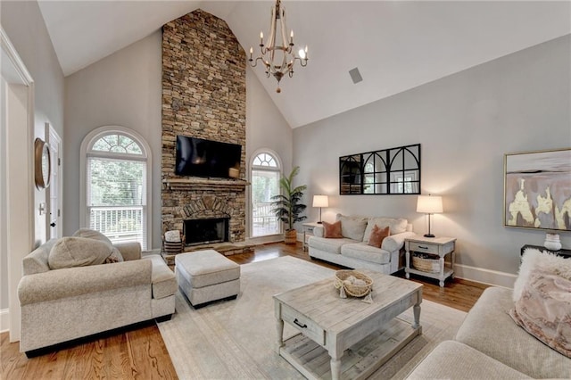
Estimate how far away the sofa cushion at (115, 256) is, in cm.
258.6
